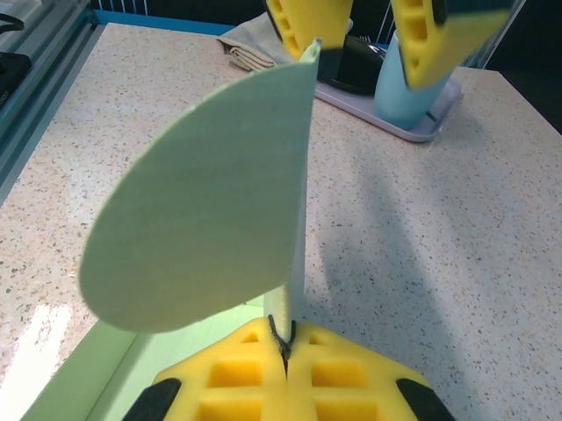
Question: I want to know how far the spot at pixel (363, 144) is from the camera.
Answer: Its depth is about 42.8 centimetres.

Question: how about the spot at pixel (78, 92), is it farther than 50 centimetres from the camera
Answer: nope

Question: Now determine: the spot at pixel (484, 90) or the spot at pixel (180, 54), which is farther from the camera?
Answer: I think the spot at pixel (484, 90).

